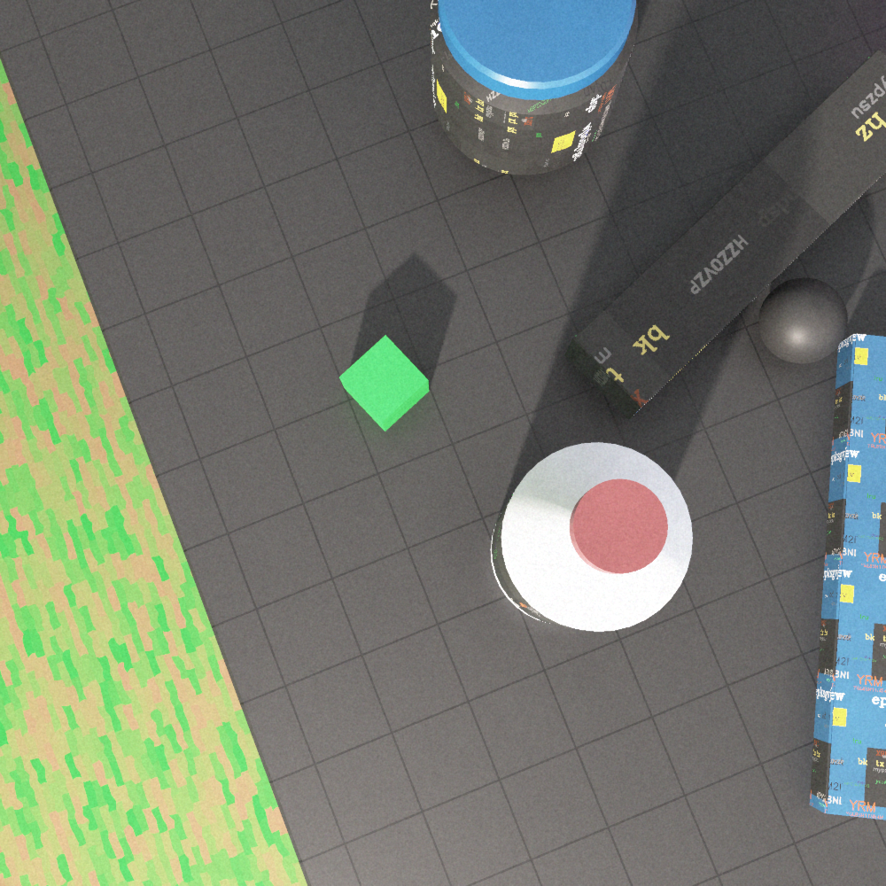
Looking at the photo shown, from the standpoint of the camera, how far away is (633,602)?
16.59 inches

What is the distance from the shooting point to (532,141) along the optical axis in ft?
1.78

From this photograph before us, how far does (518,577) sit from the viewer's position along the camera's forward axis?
43.4 cm

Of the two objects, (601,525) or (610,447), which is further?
(610,447)

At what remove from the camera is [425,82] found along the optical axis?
1.964ft

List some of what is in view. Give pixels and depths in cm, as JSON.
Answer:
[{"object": "block", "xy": [384, 383], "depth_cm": 55.0}, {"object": "bottle", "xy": [593, 539], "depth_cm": 38.2}]

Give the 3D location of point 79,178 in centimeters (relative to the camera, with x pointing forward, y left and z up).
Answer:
(59.3, 17.8, 13.0)

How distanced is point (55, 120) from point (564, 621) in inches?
14.28

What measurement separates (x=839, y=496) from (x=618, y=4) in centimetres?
24.0

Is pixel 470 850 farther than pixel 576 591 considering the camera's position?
Yes

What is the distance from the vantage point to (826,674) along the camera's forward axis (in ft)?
1.80

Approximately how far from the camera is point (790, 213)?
0.55m

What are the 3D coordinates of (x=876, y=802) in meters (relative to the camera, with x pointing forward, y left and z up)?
(0.531, -0.190, -0.158)

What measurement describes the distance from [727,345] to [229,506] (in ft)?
0.82

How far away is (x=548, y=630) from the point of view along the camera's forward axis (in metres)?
0.56

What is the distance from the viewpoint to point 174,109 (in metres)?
0.60

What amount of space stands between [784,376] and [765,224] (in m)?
0.08

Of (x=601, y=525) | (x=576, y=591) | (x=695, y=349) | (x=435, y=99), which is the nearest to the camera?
(x=601, y=525)
